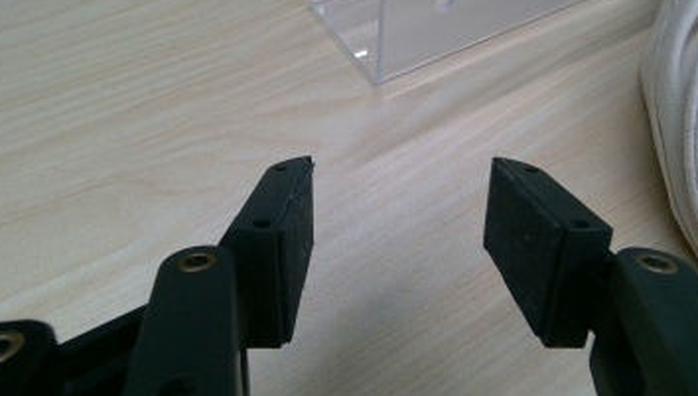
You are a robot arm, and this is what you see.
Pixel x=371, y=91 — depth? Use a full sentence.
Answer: The distance between the lens and pixel x=371, y=91 is 7.2 inches.
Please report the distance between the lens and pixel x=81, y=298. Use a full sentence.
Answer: Measured from the camera, pixel x=81, y=298 is 5.5 inches away.
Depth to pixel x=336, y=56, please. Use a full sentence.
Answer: The camera's distance to pixel x=336, y=56 comes out to 7.6 inches.
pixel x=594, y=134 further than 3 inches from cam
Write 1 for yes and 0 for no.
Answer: 1
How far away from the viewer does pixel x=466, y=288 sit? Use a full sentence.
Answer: The distance from the camera to pixel x=466, y=288 is 5.4 inches.
